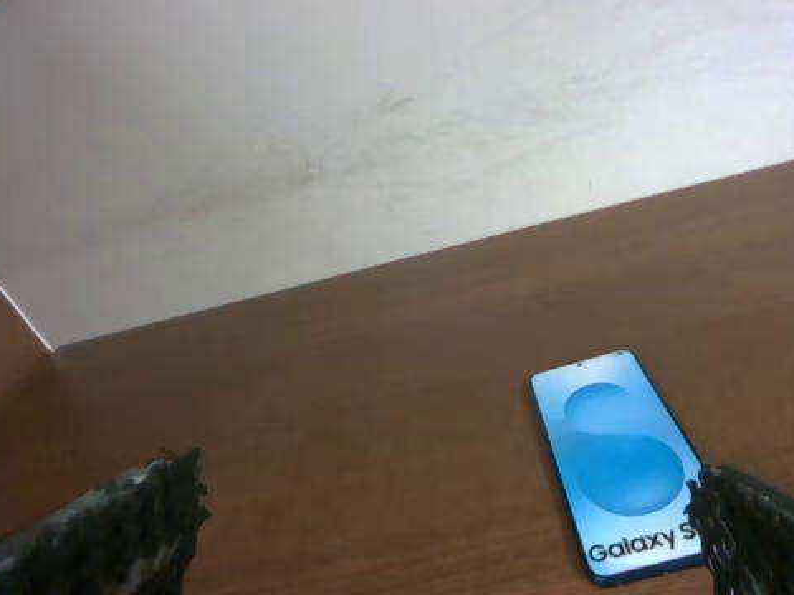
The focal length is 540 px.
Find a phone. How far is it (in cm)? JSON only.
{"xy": [624, 453], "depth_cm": 30.0}
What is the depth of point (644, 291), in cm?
44.6
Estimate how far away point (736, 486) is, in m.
0.086
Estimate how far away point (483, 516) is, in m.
0.298
